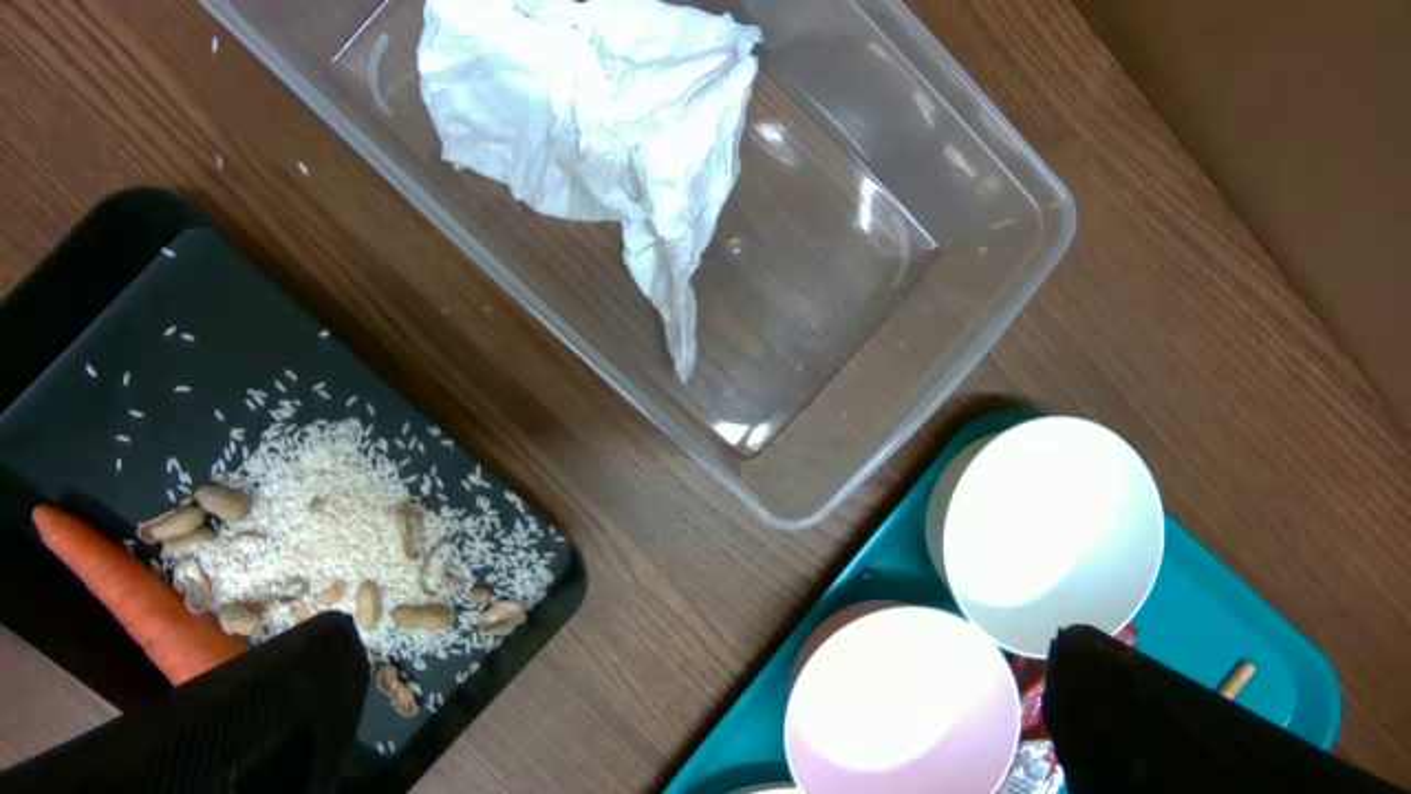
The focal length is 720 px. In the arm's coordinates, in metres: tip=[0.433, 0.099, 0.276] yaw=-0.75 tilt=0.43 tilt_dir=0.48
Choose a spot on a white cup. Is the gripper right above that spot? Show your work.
White cup: pixel (1054, 530)
Where the gripper would land: (625, 436)
Error right in the picture ≈ 0.222 m
Error up in the picture ≈ -0.046 m
Picture right, in the arm's axes = (cos(yaw), sin(yaw)) = (cos(-0.75), sin(-0.75)) = (0.732, -0.682)
Picture up, in the arm's axes = (-sin(yaw), cos(yaw)) = (0.682, 0.732)
Move = error right * picture right + error up * picture up = 0.222 * (0.732, -0.682) + (-0.046) * (0.682, 0.732) = (0.131, -0.185) m
New position = tip + move = (0.433, 0.099) + (0.131, -0.185) = (0.564, -0.086) m
Length of the move = sqrt(0.131^2 + (-0.185)^2) = 0.227 m
Lined up (within 0.02 m)? 0.227 >= 0.02, so no
